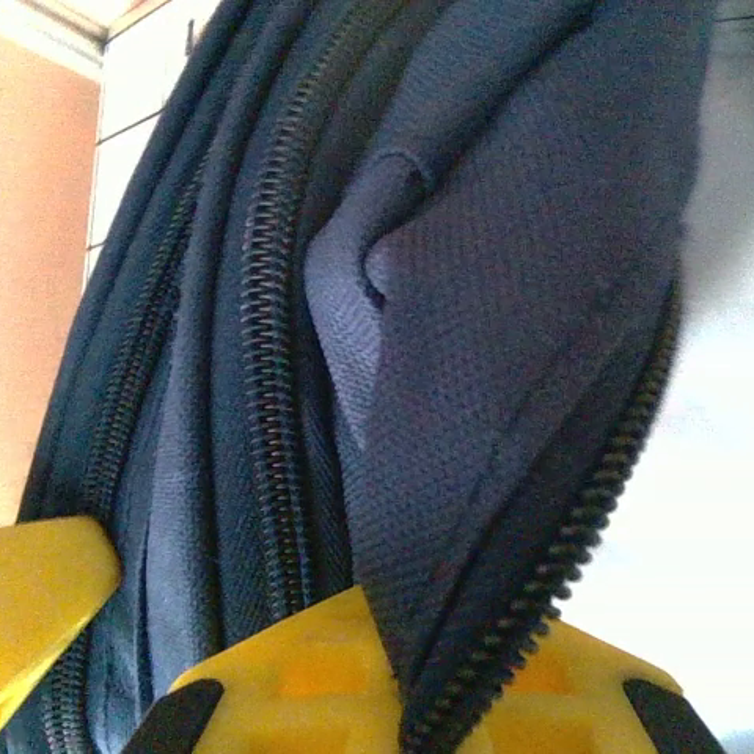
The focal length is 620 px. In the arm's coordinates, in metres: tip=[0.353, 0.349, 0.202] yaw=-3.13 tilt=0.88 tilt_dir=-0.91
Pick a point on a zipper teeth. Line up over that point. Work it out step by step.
Zipper teeth: pixel (489, 668)
Spot straight below the gripper: (699, 543)
Offset right in the image ≈ 0.022 m (as if seen from straight overhead; perspective puts the point's pixel left of the landing spot)
Offset up in the image ≈ -0.001 m
Image right, in the arm's axes = (cos(yaw), sin(yaw)) = (cos(-3.13), sin(-3.13)) = (-1.000, -0.012)
Image up, in the arm's axes = (-sin(yaw), cos(yaw)) = (0.012, -1.000)
Move = offset right × image right + offset up × image up = 0.022 × (-1.000, -0.012) + (-0.001) × (0.012, -1.000) = (-0.022, 0.001) m
Goal = tip + move = (0.353, 0.349) + (-0.022, 0.001) = (0.331, 0.350) m
Distance to move = √((-0.022)² + 0.001²) = 0.022 m
Lined up before moving (within 0.02 m)? 0.022 ≥ 0.02, so no
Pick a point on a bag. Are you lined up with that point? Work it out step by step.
Bag: pixel (377, 325)
Spot straight below the gripper: (699, 543)
Offset right in the image ≈ -0.001 m
Offset up in the image ≈ 0.043 m
Image right, in the arm's axes = (cos(yaw), sin(yaw)) = (cos(-3.13), sin(-3.13)) = (-1.000, -0.012)
Image up, in the arm's axes = (-sin(yaw), cos(yaw)) = (0.012, -1.000)
Move = offset right × image right + offset up × image up = -0.001 × (-1.000, -0.012) + 0.043 × (0.012, -1.000) = (0.002, -0.043) m
Goal = tip + move = (0.353, 0.349) + (0.002, -0.043) = (0.355, 0.306) m
Distance to move = √(0.002² + (-0.043)²) = 0.043 m
Lined up (within 0.02 m)? 0.043 ≥ 0.02, so no
